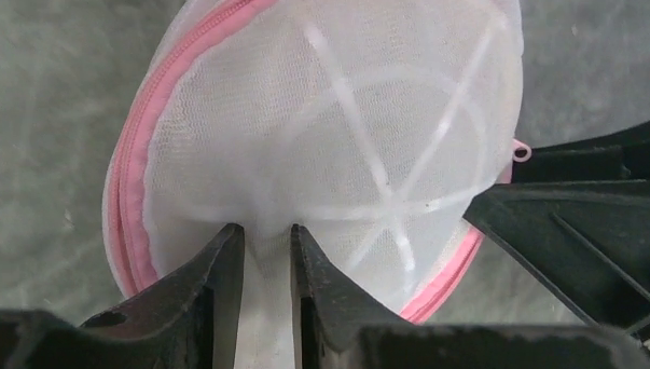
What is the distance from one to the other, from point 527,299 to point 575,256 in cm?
11.2

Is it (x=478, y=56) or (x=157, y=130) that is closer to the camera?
(x=157, y=130)

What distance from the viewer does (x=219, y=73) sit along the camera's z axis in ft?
0.414

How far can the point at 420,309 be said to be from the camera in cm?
20.1

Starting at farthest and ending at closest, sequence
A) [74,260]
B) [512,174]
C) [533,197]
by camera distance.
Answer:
[512,174], [533,197], [74,260]

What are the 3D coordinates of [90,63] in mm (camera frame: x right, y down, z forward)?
(-71, -37, 135)

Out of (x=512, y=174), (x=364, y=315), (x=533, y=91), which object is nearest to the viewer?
(x=364, y=315)

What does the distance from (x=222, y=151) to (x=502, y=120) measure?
10.4cm

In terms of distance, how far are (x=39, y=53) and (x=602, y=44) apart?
0.937 feet

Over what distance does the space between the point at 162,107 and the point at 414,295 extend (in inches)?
4.70

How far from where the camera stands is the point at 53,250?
14.1 cm

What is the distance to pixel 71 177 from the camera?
0.456ft

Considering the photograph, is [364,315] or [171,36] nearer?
[364,315]

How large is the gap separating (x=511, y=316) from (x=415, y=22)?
0.692 ft

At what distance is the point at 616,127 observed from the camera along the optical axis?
0.304 meters

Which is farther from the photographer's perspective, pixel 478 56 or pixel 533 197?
pixel 533 197

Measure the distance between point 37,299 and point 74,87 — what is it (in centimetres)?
6.8

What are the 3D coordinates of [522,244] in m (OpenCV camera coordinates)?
(0.080, 0.024, 0.197)

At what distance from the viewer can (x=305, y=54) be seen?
0.430ft

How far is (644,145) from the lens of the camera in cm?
20.6

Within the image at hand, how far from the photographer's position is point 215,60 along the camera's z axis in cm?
12.6

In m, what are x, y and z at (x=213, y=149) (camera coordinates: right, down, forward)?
(-0.032, -0.010, 0.130)

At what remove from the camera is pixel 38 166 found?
0.133 metres
